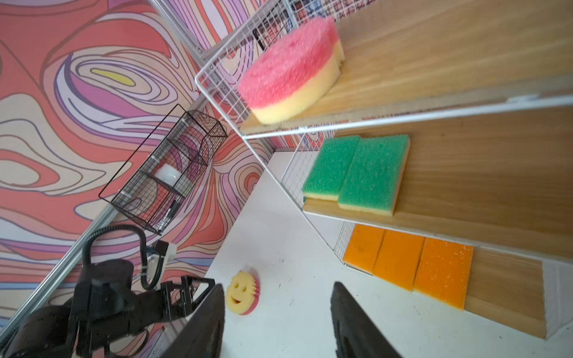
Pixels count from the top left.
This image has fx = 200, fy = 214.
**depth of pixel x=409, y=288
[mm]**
approximately 391 mm

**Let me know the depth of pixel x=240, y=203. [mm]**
approximately 911 mm

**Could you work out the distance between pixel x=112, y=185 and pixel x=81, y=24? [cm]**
approximately 41.0 cm

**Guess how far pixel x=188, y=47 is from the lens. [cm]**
approximately 69.4 cm

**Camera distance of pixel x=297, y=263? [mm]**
approximately 572 mm

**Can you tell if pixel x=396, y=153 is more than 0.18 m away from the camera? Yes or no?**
yes

